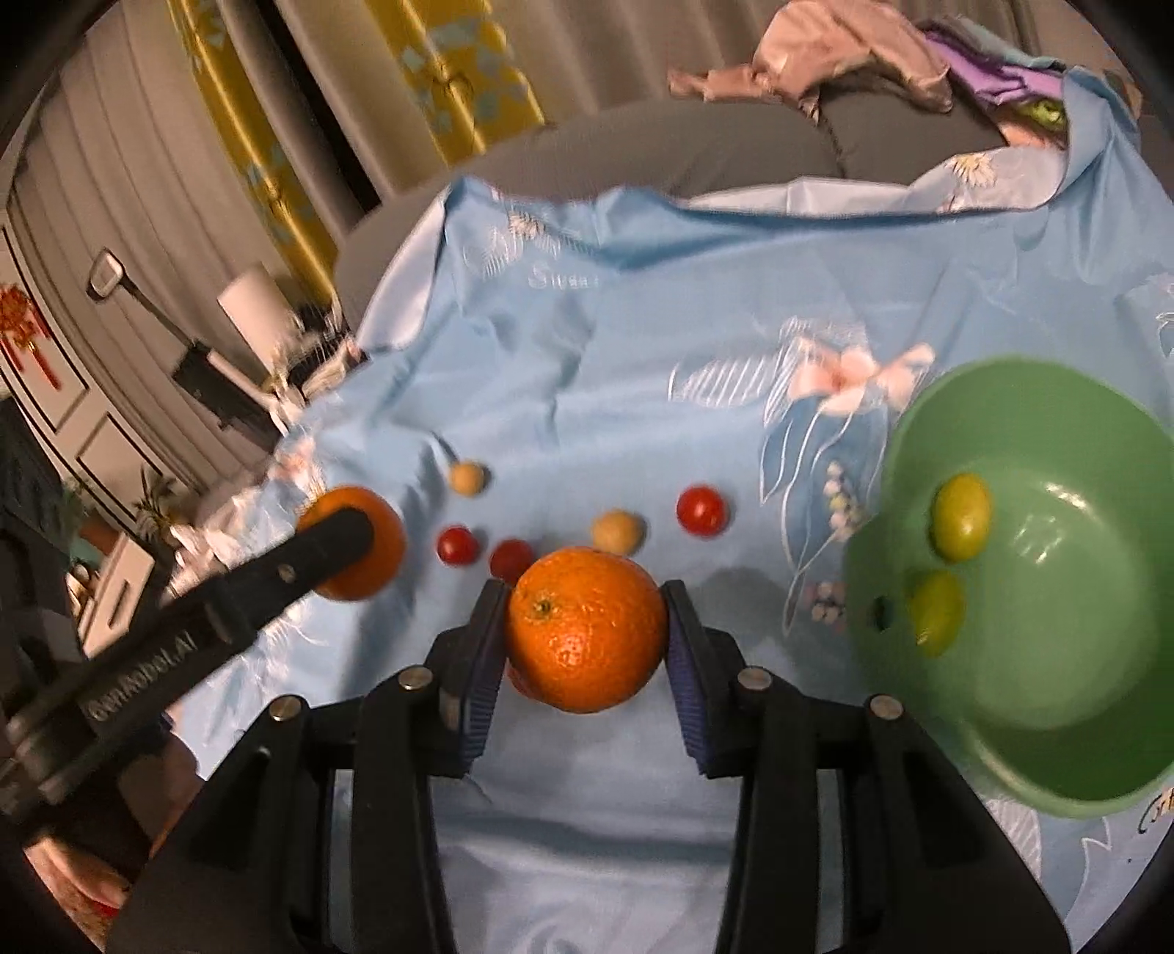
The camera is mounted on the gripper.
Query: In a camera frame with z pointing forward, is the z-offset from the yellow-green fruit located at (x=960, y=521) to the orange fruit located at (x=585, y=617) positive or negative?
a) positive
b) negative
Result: b)
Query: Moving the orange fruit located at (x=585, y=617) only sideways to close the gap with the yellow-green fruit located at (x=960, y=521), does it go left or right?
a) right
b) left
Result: a)
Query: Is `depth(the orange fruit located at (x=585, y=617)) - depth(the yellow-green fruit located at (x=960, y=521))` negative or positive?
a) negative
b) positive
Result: a)
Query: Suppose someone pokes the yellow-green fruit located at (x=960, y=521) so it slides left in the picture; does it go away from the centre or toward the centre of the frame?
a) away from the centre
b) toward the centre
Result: b)
